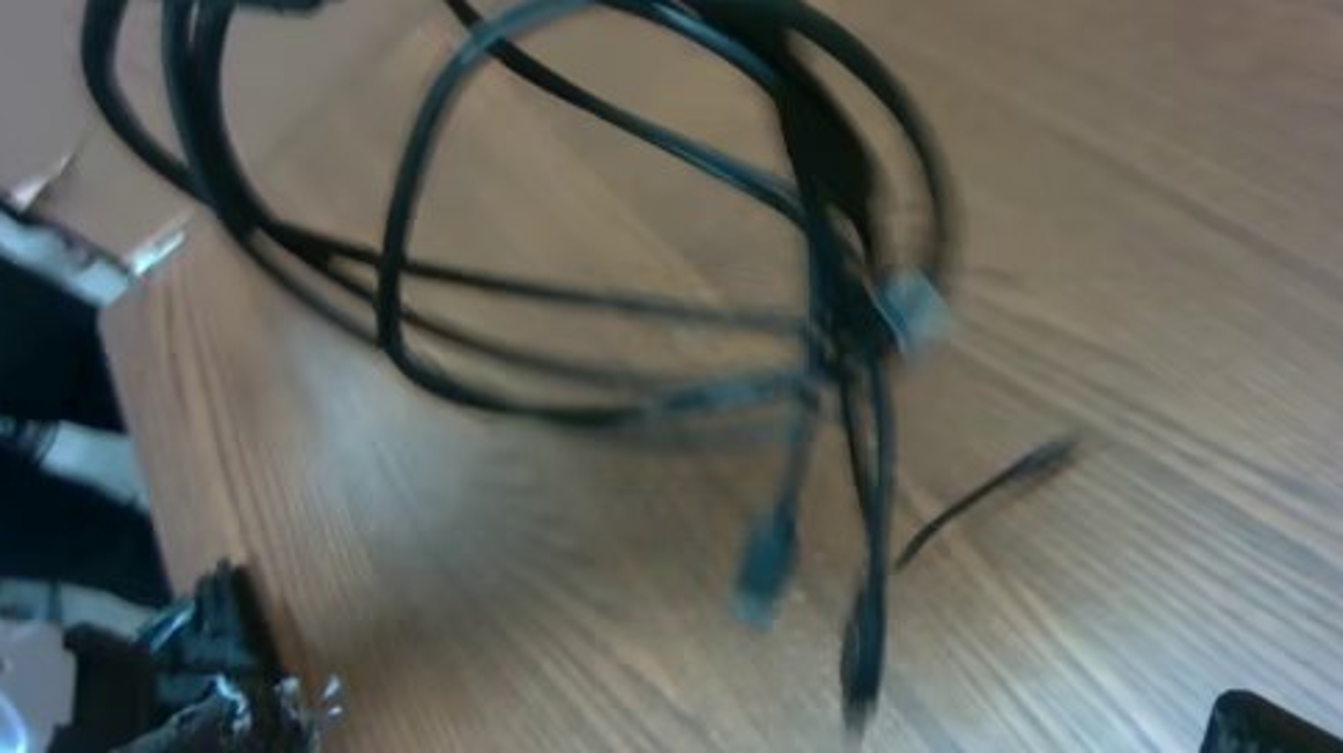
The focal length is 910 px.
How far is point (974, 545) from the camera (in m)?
0.442
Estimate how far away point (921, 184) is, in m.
0.553
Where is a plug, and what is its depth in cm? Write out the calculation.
Location: (768, 551)
Opposite edges: (753, 627), (780, 505)
Size in pixels = √((780 − 753)² + (627 − 505)²) = 125 px
Actual size ≈ 6.6 cm
Distance from the camera = focal length × actual size ÷ size in pixels = 910 × 6.6 ÷ 125 = 48.0 cm
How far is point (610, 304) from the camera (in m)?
0.605
